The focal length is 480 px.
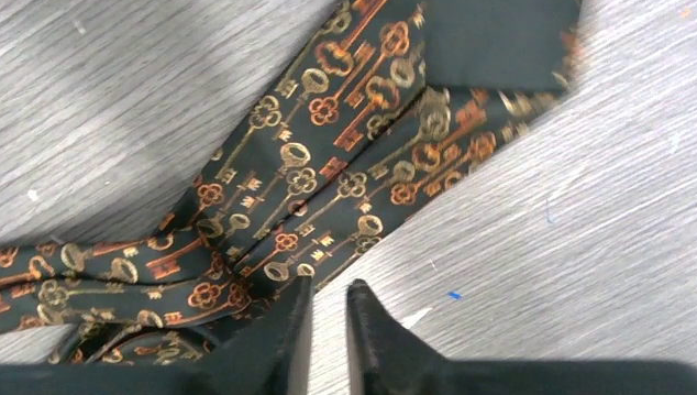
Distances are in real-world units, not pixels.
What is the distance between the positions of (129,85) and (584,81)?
0.165 meters

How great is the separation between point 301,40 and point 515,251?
0.134 m

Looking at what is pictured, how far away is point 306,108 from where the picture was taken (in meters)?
0.166

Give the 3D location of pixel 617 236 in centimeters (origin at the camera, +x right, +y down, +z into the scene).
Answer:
(12.8, 1.8, 22.7)

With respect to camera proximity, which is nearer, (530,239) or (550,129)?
(550,129)

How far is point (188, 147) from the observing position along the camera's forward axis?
170mm

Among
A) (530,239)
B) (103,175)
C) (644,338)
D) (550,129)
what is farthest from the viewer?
(644,338)

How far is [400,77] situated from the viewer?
16.7 cm

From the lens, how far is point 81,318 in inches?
6.67

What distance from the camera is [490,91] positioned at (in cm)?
17.3

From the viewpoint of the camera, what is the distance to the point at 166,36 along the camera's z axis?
15.2cm

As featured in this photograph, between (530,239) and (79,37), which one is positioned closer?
(79,37)

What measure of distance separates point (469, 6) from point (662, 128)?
105 millimetres

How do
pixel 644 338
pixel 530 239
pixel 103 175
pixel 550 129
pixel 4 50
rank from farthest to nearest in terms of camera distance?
pixel 644 338 → pixel 530 239 → pixel 550 129 → pixel 103 175 → pixel 4 50

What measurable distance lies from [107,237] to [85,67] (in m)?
0.064

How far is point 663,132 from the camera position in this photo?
0.669 feet

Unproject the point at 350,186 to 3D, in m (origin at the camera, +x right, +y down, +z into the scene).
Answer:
(0.001, -0.004, 0.181)

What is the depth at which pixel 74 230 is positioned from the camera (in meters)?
0.176

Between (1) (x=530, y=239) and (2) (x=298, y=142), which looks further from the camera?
(1) (x=530, y=239)

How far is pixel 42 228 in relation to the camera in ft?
0.568

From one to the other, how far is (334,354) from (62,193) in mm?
140

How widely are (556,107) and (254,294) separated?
144 millimetres

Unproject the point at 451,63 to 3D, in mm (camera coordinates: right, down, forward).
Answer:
(35, -46, 168)
